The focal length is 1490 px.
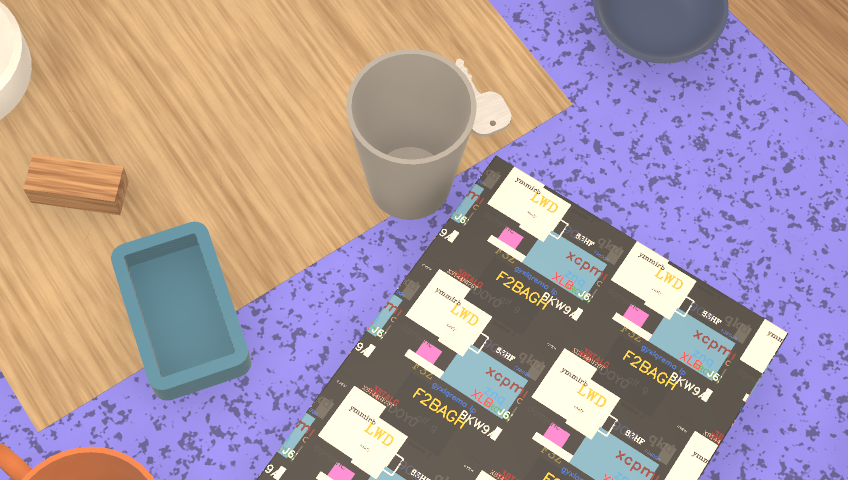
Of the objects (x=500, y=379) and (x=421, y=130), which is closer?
(x=500, y=379)

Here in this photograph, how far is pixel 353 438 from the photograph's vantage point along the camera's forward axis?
0.803 m

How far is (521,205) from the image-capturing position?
0.860 meters

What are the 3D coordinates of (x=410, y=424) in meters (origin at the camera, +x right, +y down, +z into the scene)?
(-0.007, 0.100, 0.807)

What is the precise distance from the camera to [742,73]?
37.82 inches

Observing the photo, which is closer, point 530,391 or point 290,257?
point 530,391

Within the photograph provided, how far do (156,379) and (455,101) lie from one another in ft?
0.771

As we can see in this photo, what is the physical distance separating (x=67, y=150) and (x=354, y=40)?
19.6cm

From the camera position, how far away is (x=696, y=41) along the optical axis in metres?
0.959

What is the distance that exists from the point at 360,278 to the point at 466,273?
0.279 ft

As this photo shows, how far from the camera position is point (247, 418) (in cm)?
86.4

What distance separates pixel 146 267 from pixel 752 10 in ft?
4.241

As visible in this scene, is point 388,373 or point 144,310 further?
point 144,310

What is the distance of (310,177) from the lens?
92.5 centimetres

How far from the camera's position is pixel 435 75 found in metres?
0.859

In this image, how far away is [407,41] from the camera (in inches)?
37.98

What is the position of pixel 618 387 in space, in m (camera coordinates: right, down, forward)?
(0.107, 0.081, 0.817)
